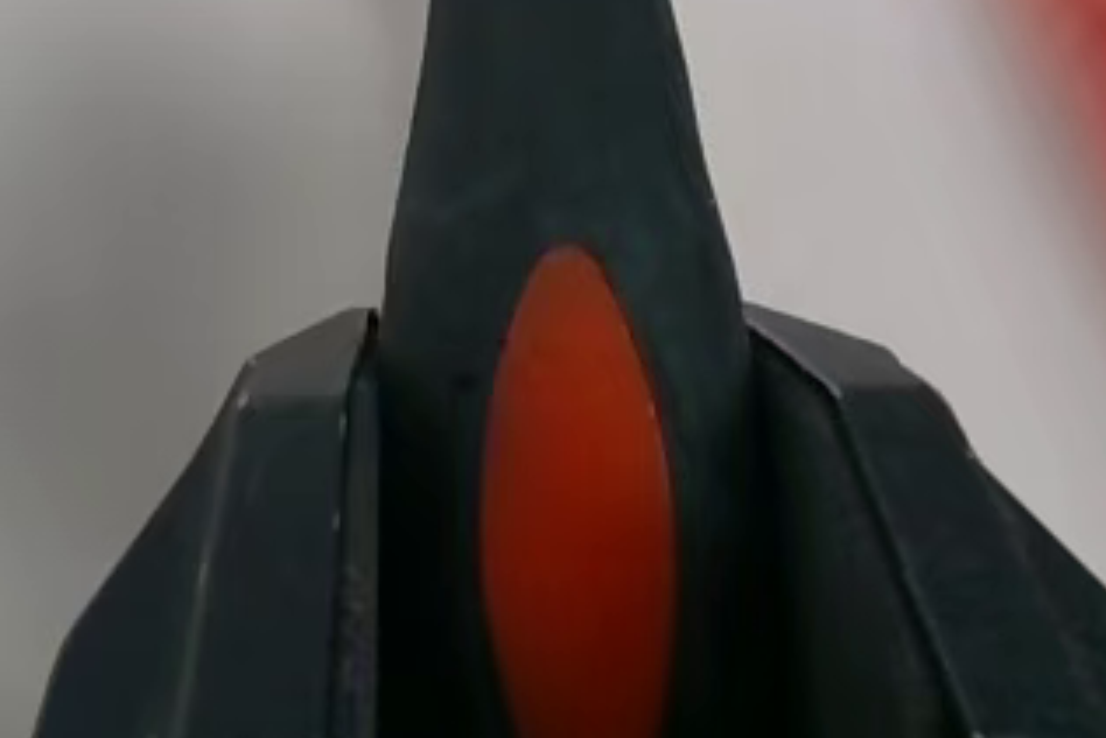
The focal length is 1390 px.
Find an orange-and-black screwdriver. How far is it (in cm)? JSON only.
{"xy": [572, 456], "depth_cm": 7.6}
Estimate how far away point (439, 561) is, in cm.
7.7
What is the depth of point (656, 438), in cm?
7.7
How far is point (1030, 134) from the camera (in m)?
0.12
